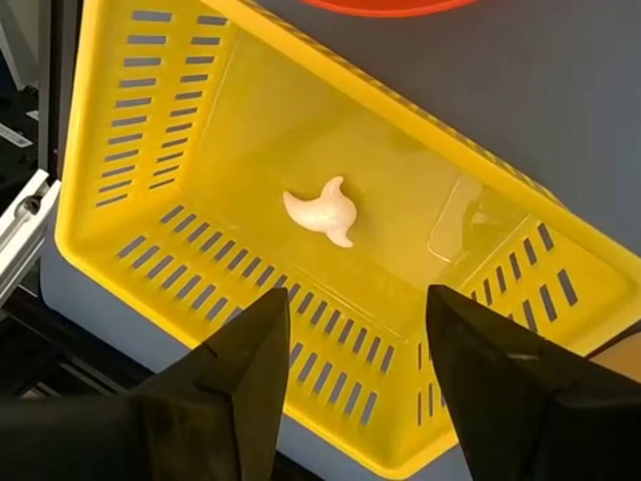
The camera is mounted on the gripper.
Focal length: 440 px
* **end effector tip to the yellow tray located at [143, 159] distance:** 10.3 centimetres
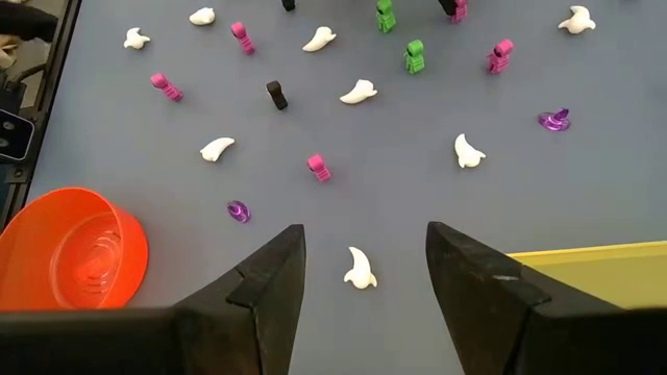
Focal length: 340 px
* **end effector tip to the white ghost distance:** 16.1 centimetres
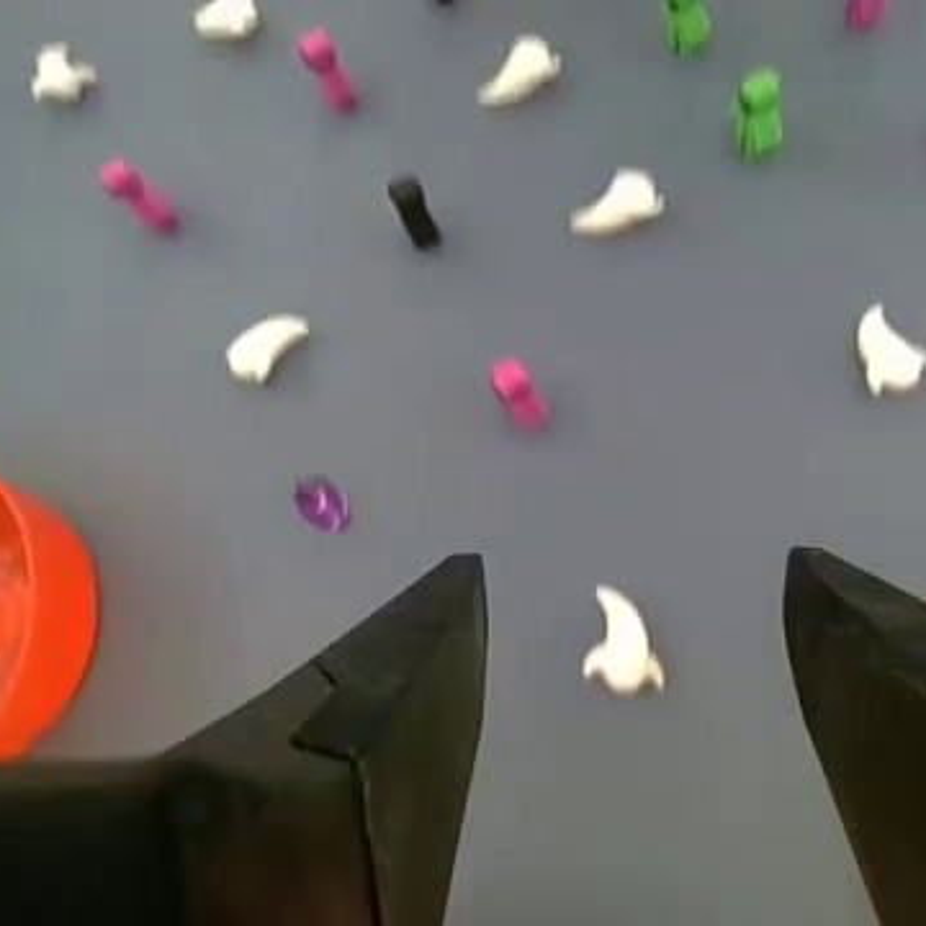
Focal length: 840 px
* **end effector tip to the white ghost distance:** 15.8 centimetres
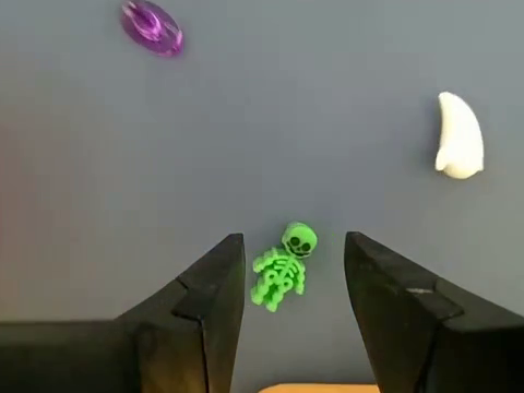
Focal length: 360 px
* **end effector tip to the green skeleton located at [282, 269] distance:** 2.3 centimetres
